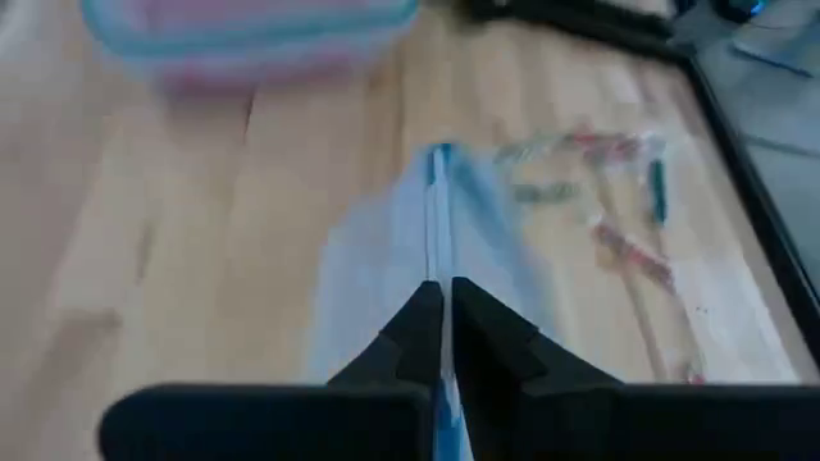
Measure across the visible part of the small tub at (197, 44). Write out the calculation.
Real size ≈ 20.1 cm
Edge pixels: (104, 44), (390, 44)
Size in pixels = 390 − 104 = 286 px
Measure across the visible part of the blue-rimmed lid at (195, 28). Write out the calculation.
Real size ≈ 19.7 cm
Edge pixels: (90, 28), (388, 28)
Size in pixels = 388 − 90 = 298 px
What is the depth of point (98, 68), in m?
0.319
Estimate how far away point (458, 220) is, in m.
0.350
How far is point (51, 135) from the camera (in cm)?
28.4
